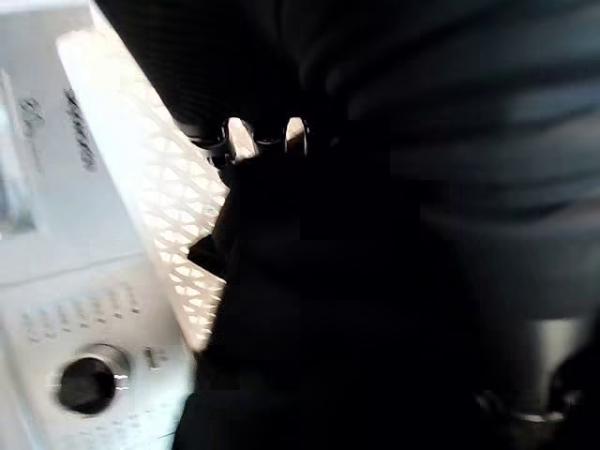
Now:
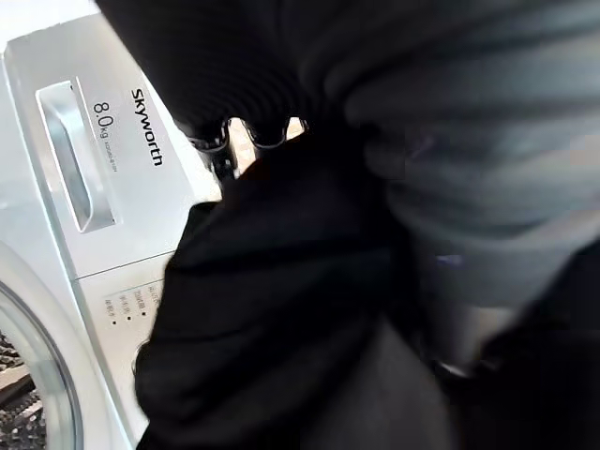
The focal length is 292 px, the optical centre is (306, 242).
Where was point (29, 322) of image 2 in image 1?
out of view
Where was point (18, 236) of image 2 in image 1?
out of view
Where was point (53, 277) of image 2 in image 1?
out of view
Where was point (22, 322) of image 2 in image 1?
out of view
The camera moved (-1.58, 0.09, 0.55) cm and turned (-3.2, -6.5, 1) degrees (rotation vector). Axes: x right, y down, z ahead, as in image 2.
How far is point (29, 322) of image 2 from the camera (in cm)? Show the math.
Same point in image 1: out of view, so can't triangulate
Estimated depth ≈ 26.4 cm
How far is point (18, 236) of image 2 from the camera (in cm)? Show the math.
Same point in image 1: out of view, so can't triangulate
Estimated depth ≈ 25.0 cm
